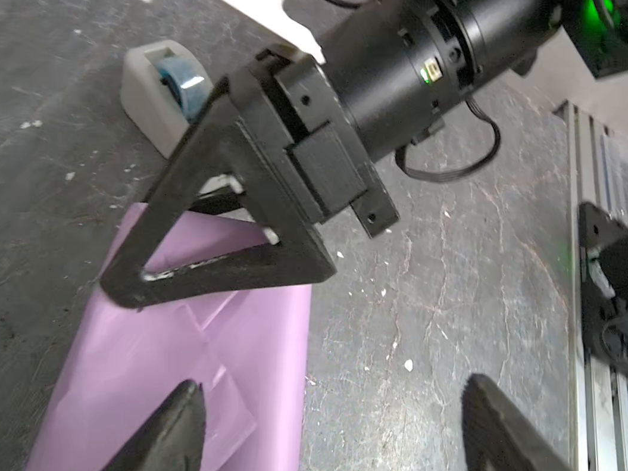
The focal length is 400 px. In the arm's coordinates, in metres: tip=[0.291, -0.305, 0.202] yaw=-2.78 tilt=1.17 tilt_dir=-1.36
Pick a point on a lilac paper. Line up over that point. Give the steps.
Lilac paper: at (229, 340)
Spot straight below the gripper: (280, 441)
Offset right in the image ~ -0.020 m
Offset up in the image ~ 0.029 m
Image right, in the arm's axes = (cos(yaw), sin(yaw)) = (cos(-2.78), sin(-2.78)) = (-0.935, -0.354)
Image up, in the arm's axes = (-sin(yaw), cos(yaw)) = (0.354, -0.935)
Move = offset right * image right + offset up * image up = -0.020 * (-0.935, -0.354) + 0.029 * (0.354, -0.935) = (0.029, -0.020) m
Target = tip + move = (0.291, -0.305) + (0.029, -0.020) = (0.320, -0.325) m
Distance to move = sqrt(0.029**2 + (-0.020)**2) = 0.035 m
Lined up to begin with (within 0.02 m)? 0.035 >= 0.02, so no
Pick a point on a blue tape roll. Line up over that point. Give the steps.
Blue tape roll: at (186, 83)
Spot straight below the gripper: (280, 441)
Offset right in the image ~ -0.074 m
Offset up in the image ~ 0.227 m
Image right, in the arm's axes = (cos(yaw), sin(yaw)) = (cos(-2.78), sin(-2.78)) = (-0.935, -0.354)
Image up, in the arm's axes = (-sin(yaw), cos(yaw)) = (0.354, -0.935)
Move = offset right * image right + offset up * image up = -0.074 * (-0.935, -0.354) + 0.227 * (0.354, -0.935) = (0.150, -0.186) m
Target = tip + move = (0.291, -0.305) + (0.150, -0.186) = (0.441, -0.491) m
Distance to move = sqrt(0.150**2 + (-0.186)**2) = 0.239 m
Lined up to begin with (within 0.02 m)? 0.239 >= 0.02, so no
